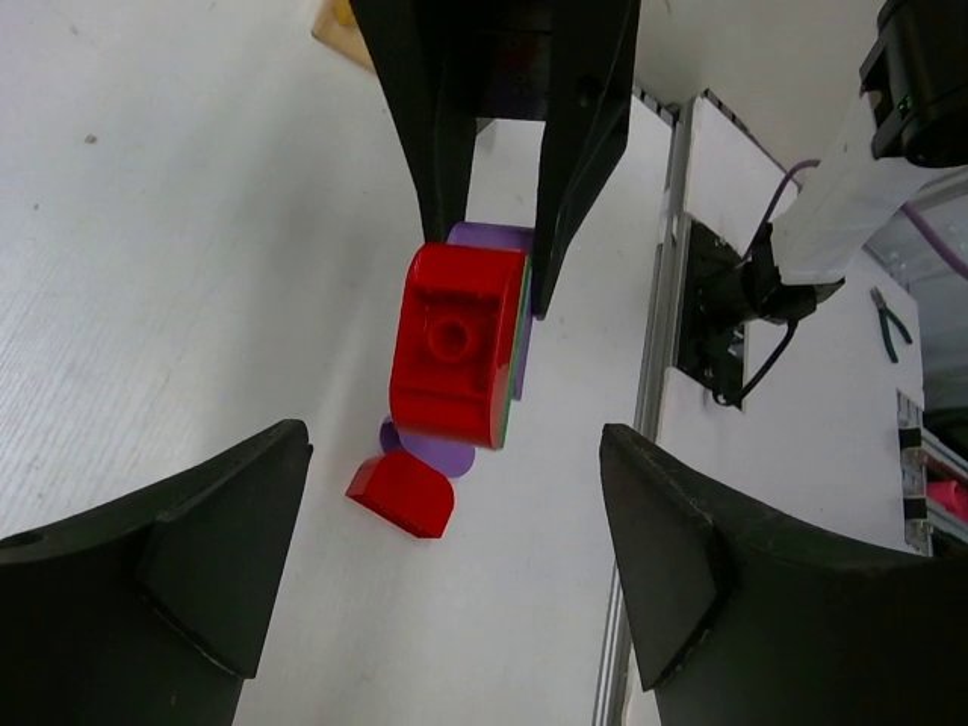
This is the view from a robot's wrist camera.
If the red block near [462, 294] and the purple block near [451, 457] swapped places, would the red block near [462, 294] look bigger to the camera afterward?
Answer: No
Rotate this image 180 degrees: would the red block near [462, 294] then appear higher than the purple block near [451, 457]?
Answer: No
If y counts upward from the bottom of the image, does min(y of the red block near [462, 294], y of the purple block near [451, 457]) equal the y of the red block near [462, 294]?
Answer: No
